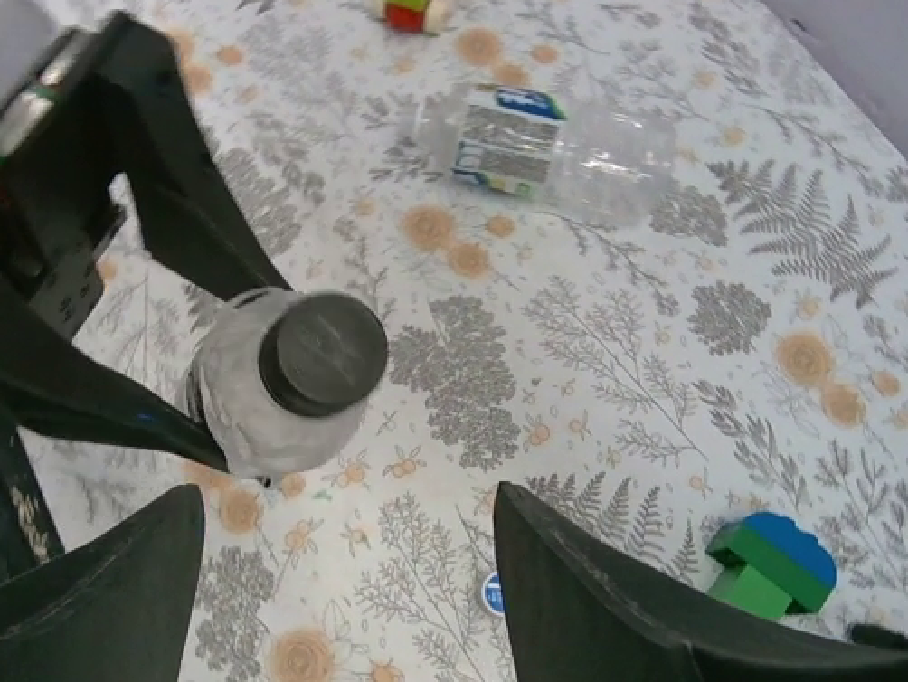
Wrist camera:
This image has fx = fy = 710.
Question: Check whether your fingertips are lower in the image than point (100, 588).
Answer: no

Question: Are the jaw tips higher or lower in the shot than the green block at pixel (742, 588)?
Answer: higher

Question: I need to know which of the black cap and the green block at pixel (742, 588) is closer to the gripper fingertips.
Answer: the black cap

